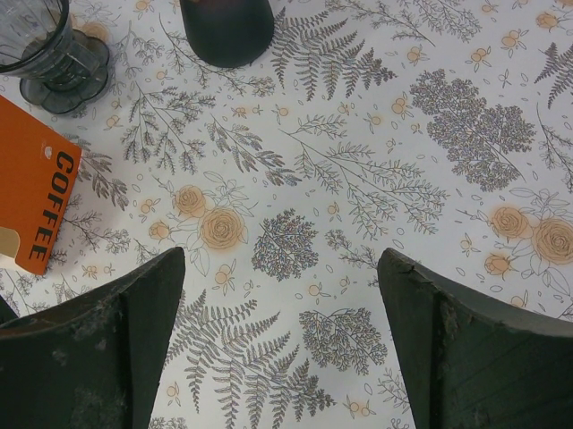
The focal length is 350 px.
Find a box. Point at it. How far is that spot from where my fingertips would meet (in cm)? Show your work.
Where the fingertips would meet: at (280, 257), depth ≈ 14.9 cm
Box: at (38, 160), depth ≈ 28.6 cm
Ahead = object depth - fingertip depth = 28.6 - 14.9 = 13.7 cm
Right of the fingertips ≈ -20.1 cm
Down from the fingertips ≈ -6.3 cm
Distance = √(ahead² + right² + down²) = √(13.7² + (-20.1)² + (-6.3)²) = 25.1 cm
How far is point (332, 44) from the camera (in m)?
0.354
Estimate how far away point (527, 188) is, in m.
0.307
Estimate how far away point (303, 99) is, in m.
0.341
